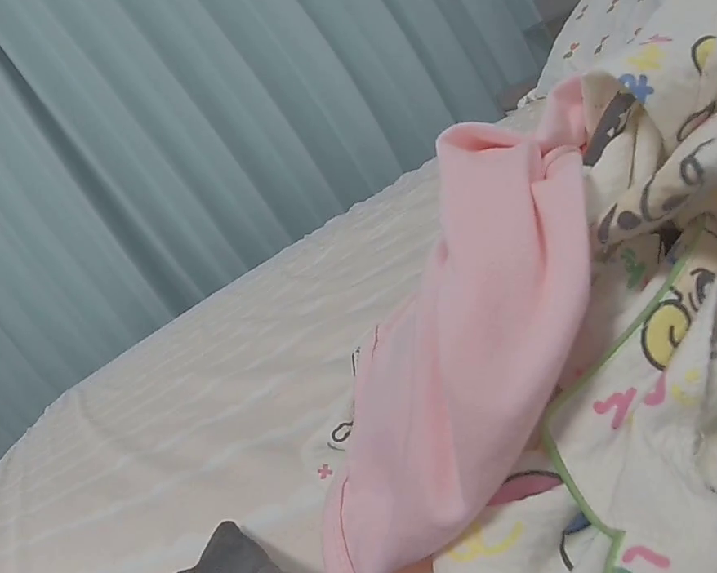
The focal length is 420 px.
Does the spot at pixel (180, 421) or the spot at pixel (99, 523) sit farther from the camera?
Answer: The spot at pixel (180, 421), I'd say.
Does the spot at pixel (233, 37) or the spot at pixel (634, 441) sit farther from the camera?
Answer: The spot at pixel (233, 37), I'd say.
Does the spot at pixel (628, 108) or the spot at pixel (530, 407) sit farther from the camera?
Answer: The spot at pixel (628, 108), I'd say.
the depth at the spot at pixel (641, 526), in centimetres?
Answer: 7.8 cm.
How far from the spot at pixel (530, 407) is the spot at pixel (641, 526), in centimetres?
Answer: Best guess: 3.8 cm.
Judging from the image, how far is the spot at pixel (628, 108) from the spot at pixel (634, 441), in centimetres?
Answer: Around 10.1 cm.
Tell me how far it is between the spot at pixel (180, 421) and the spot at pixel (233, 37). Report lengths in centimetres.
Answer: Roughly 126.5 cm.
